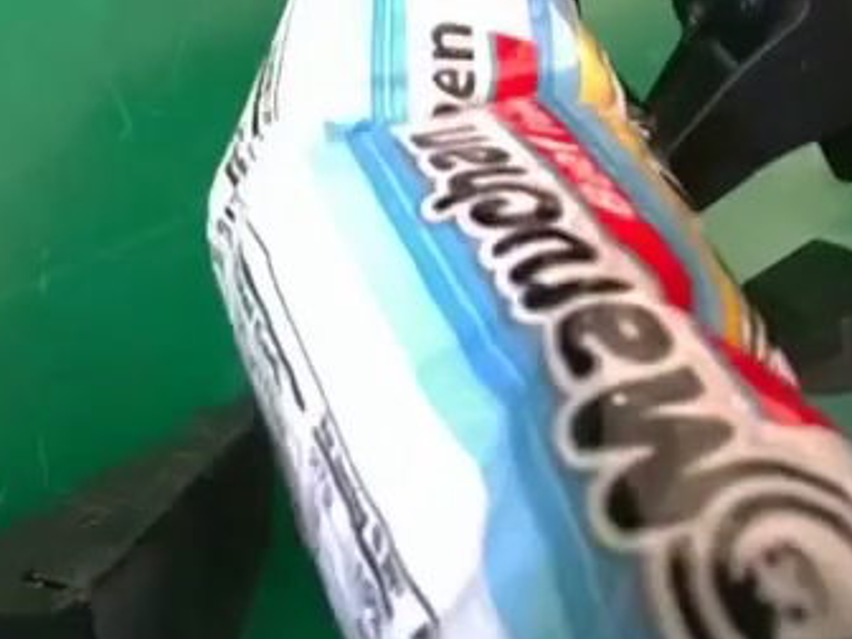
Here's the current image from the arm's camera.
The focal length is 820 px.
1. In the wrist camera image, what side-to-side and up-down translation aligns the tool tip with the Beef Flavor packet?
It needs 0.6 cm left and 3.5 cm up.
